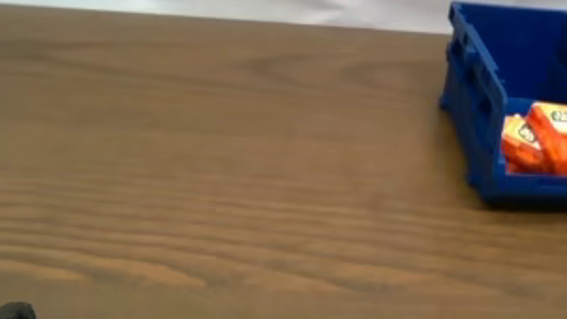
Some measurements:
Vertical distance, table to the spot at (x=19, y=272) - 0.0 inches
